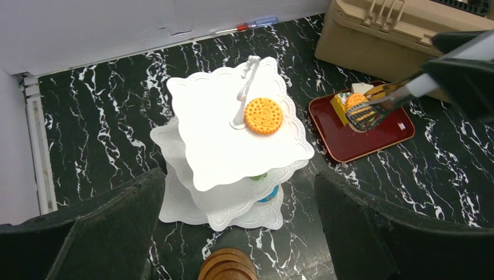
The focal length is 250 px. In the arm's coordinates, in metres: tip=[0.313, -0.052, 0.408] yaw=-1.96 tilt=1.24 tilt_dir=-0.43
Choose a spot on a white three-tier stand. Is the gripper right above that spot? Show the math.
White three-tier stand: pixel (216, 154)
Spot straight below the gripper: (220, 212)
Offset right in the image ≈ -0.011 m
Offset up in the image ≈ 0.054 m
Image right, in the arm's axes = (cos(yaw), sin(yaw)) = (cos(-1.96), sin(-1.96)) = (-0.379, -0.925)
Image up, in the arm's axes = (-sin(yaw), cos(yaw)) = (0.925, -0.379)
Move = offset right · image right + offset up · image up = -0.011 · (-0.379, -0.925) + 0.054 · (0.925, -0.379) = (0.054, -0.010) m
New position = tip + move = (0.313, -0.052) + (0.054, -0.010) = (0.367, -0.062) m
Distance to move = √(0.054² + (-0.010)²) = 0.055 m
Lined up (within 0.02 m)? 0.055 ≥ 0.02, so no
